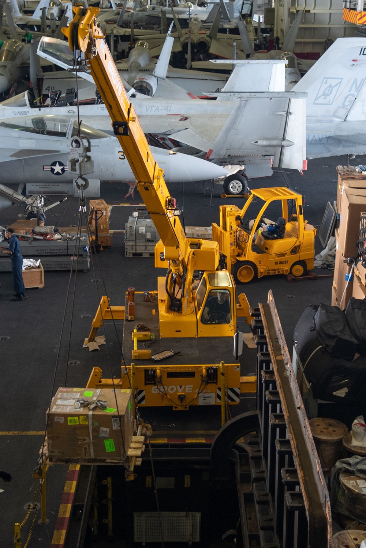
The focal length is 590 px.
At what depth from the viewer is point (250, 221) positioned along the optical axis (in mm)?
14195

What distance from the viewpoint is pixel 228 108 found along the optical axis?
21.3 metres

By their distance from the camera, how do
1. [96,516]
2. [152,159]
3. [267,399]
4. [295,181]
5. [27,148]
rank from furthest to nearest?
[295,181] > [27,148] > [152,159] > [96,516] > [267,399]

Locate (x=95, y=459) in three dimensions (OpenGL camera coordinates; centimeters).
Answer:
(-90, -193, -607)

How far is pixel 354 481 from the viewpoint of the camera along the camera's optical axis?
4.57 metres

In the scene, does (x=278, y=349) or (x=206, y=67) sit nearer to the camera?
(x=278, y=349)

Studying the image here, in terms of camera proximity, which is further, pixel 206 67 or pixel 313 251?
pixel 206 67

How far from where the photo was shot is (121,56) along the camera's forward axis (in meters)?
35.1

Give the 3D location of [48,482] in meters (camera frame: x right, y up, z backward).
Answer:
(-1.71, -2.65, -7.43)

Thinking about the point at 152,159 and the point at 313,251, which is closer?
the point at 152,159

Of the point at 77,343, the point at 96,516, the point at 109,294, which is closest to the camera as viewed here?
the point at 96,516

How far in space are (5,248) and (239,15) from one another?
3005cm

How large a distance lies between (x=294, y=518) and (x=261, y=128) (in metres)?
15.3

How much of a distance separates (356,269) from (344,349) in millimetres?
3161

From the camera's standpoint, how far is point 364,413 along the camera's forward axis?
5707mm

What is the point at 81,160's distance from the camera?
6887 millimetres

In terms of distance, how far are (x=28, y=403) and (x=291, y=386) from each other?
5454 millimetres

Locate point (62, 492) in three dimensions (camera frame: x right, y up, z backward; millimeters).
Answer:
(-1494, -2709, -7270)

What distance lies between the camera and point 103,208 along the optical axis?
15539 mm

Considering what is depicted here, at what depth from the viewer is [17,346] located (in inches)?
422

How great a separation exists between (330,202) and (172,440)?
396 inches

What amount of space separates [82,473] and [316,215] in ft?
41.3

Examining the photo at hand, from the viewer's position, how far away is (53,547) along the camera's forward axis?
20.6 ft
